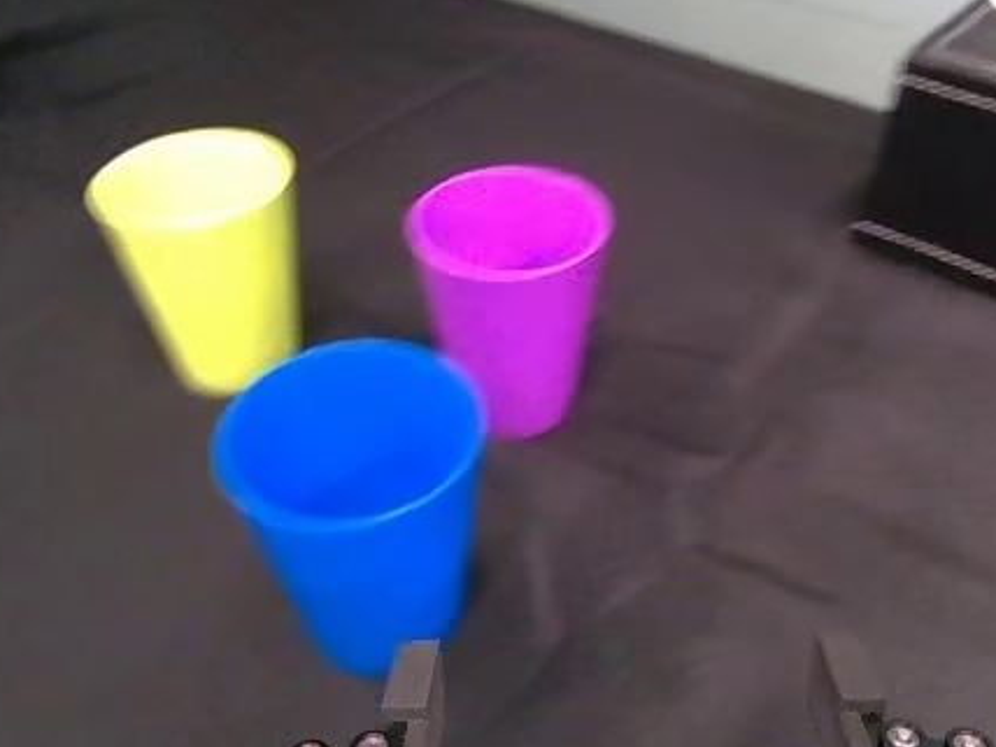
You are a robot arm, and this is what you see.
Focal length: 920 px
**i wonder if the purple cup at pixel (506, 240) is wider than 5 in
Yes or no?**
No

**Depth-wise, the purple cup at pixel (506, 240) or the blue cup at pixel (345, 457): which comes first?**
blue cup

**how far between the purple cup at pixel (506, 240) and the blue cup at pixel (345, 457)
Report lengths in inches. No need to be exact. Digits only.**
4

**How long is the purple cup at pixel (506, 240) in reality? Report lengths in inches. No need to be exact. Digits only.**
4

